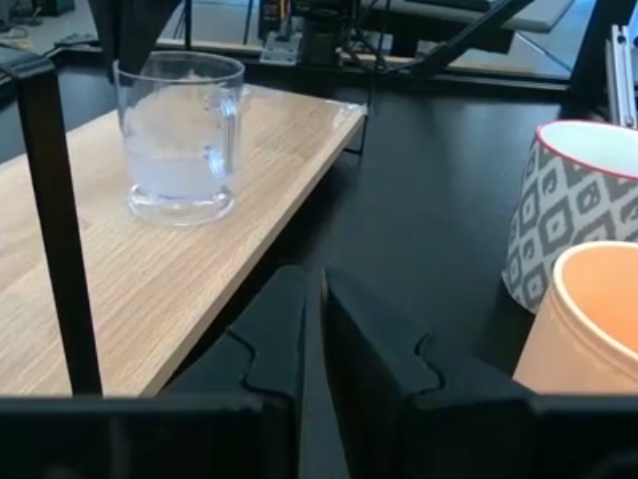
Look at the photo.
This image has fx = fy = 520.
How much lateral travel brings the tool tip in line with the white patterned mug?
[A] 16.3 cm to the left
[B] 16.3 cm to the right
B
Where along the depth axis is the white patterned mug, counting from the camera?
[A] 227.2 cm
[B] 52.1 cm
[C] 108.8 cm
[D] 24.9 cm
D
